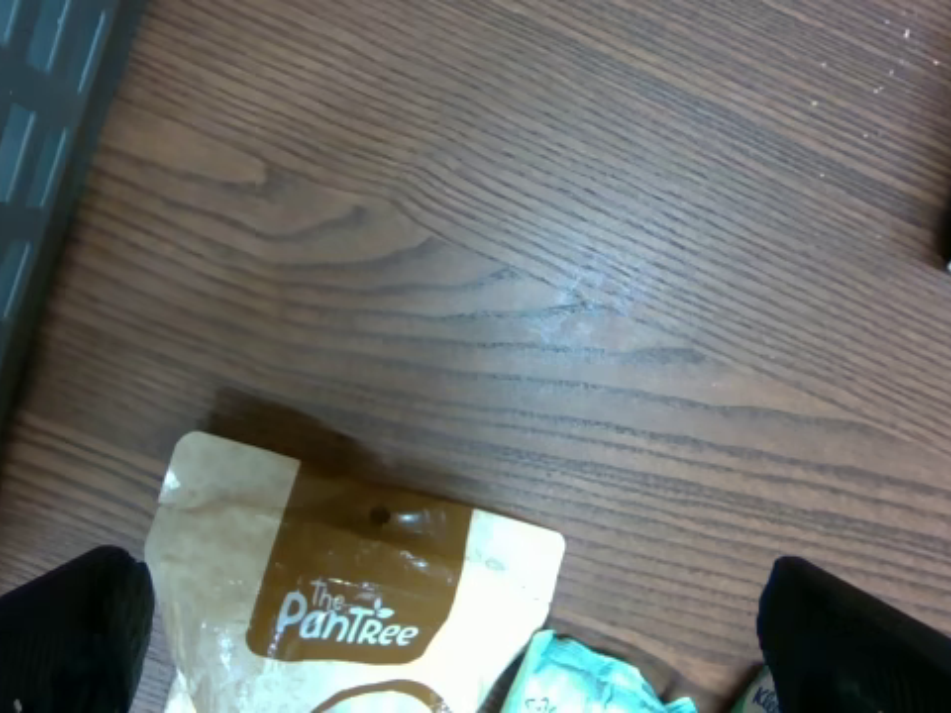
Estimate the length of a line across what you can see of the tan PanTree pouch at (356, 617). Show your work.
Actual span ≈ 14.0 cm
Opposite edges: (148, 561), (509, 659)
Span in the image = √((509 − 148)² + (659 − 561)²) = 374 px
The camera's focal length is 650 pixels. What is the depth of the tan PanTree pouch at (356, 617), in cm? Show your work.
Depth = focal length × actual span ÷ span in the image = 650 × 14.0 ÷ 374 = 24.3 cm
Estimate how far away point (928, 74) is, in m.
0.254
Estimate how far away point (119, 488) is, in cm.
25.1
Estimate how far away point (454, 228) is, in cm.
24.9
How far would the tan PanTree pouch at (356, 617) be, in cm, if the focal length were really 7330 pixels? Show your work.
Depth = focal length × actual span ÷ span in the image = 7330 × 14.0 ÷ 374 = 274.4 cm
